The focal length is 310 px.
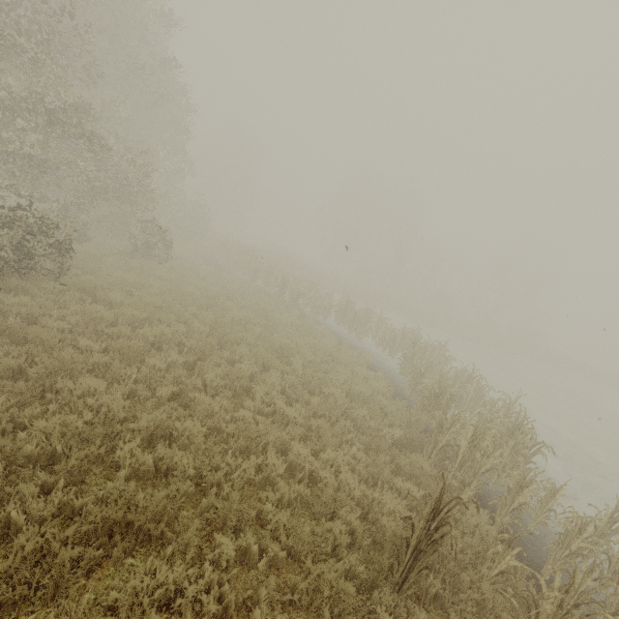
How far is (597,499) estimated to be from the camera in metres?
9.68

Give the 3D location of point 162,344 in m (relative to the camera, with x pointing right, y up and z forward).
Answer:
(-4.14, -1.00, 8.74)

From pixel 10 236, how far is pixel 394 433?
11.5m

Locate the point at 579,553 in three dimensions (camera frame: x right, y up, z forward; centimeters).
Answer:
(467, -422, 534)

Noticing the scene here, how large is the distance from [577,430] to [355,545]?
18.1 meters

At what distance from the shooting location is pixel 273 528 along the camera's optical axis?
446 cm

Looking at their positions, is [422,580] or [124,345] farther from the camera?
[124,345]

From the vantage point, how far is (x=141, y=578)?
321cm

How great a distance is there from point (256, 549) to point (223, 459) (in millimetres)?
1653

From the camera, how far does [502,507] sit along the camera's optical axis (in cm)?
644

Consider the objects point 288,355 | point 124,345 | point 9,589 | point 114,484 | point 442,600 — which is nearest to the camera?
point 9,589

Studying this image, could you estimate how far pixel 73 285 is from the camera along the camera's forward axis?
32.8 ft

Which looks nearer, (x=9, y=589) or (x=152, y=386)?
(x=9, y=589)

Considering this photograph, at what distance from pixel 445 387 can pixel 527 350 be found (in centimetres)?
3437

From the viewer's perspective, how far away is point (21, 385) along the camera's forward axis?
16.8ft

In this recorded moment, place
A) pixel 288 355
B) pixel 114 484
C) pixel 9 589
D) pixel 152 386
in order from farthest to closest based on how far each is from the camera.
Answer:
pixel 288 355 > pixel 152 386 > pixel 114 484 > pixel 9 589

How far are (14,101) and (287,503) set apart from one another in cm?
1486

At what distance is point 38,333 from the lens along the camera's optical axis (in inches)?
249

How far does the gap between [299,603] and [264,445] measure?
248 cm

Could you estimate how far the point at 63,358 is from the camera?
5.82 m

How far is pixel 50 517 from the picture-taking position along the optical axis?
11.7 ft

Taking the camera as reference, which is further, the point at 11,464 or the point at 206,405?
the point at 206,405
